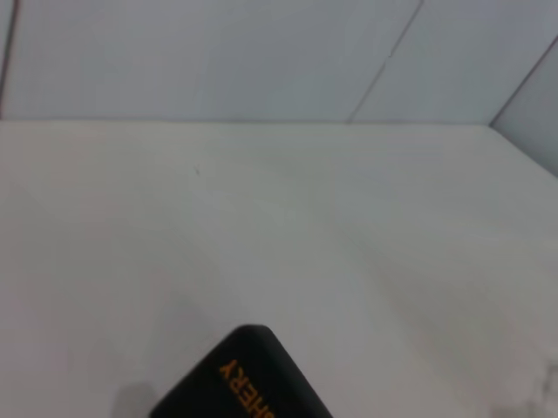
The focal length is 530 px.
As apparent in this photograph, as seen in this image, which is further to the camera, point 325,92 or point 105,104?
point 325,92

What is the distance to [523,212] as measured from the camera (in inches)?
26.42

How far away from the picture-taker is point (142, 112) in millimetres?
486

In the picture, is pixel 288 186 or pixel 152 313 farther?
pixel 288 186

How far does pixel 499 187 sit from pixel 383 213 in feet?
0.80

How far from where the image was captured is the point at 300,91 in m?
0.57

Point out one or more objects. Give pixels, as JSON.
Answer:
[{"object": "lid", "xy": [249, 378]}]

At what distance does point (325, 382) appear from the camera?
0.36 metres

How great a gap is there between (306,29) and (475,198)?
0.30m

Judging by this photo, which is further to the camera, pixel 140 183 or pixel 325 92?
pixel 325 92

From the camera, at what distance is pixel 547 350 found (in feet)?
1.59

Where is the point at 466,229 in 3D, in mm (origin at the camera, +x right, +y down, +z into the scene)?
(209, 20, 580)

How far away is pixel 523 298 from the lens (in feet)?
1.74

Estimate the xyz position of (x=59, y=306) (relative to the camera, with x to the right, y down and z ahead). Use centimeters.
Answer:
(-13.0, 5.8, 32.6)

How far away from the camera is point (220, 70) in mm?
487

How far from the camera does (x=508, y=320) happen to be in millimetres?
495

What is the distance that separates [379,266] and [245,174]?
150 millimetres

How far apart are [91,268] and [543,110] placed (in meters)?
0.73
